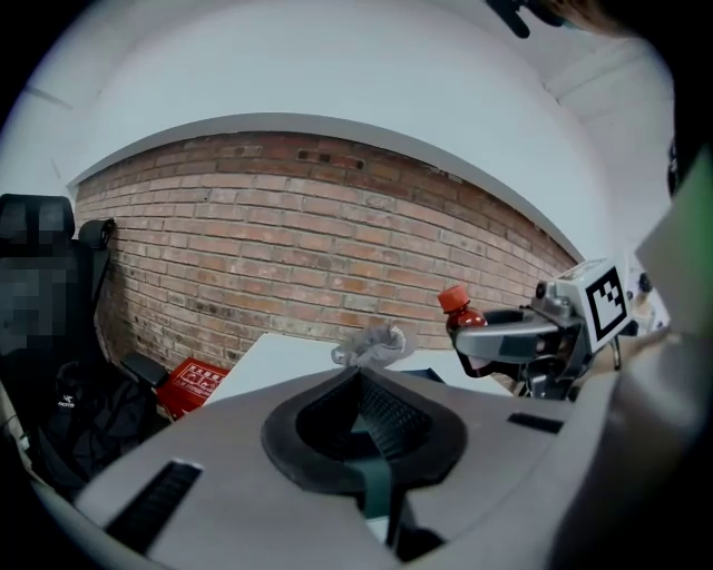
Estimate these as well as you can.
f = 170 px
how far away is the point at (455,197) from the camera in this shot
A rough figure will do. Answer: 551 mm
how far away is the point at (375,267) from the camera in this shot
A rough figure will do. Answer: 562 mm
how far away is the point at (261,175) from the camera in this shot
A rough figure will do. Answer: 467 mm
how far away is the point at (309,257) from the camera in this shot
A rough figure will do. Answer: 531 mm
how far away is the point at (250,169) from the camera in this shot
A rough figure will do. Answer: 458 mm
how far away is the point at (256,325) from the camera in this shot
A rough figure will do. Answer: 545 mm
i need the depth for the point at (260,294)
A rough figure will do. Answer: 530 mm
